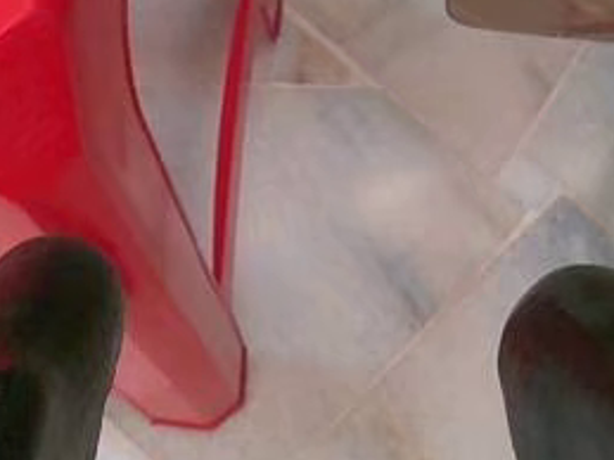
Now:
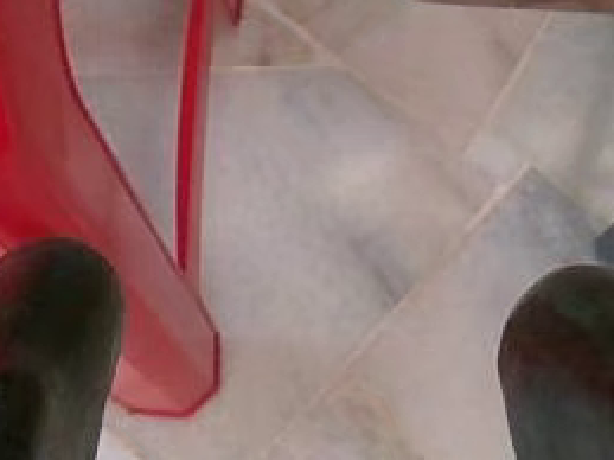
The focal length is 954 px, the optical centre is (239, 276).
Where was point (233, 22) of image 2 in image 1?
[271, 39]
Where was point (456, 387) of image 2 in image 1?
[480, 411]
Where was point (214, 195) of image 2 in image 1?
[246, 210]
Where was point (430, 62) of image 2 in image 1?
[465, 87]
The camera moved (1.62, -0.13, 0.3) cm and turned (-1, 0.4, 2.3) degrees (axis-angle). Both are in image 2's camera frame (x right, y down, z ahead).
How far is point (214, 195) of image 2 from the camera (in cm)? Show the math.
Match in image 1: (246, 210)
Lens distortion: small
With the camera's turn undone = (246, 210) rotated by (1, -0.4, -2.3) degrees = (236, 193)
Parallax in x = 236 − 214 = 22 px
Pixels from centre = 236 − 239 = -3 px
Depth = (focal length × move right − pixels from centre × move ahead) ÷ parallax = (954 × 1.62 − (-3) × 0.3) ÷ 22 = (1545.48 − (-0.9)) ÷ 22 = 1546.38 ÷ 22 = 70.3 cm
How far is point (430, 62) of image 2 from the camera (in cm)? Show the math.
Match in image 1: (465, 87)
Lens distortion: small
With the camera's turn undone = (465, 87) rotated by (1, -0.4, -2.3) degrees = (451, 61)
Parallax in x = 451 − 430 = 21 px
Pixels from centre = 451 − 239 = 212 px
Depth = (focal length × move right − pixels from centre × move ahead) ÷ parallax = (954 × 1.62 − 212 × 0.3) ÷ 21 = (1545.48 − 63.6) ÷ 21 = 1481.88 ÷ 21 = 70.6 cm
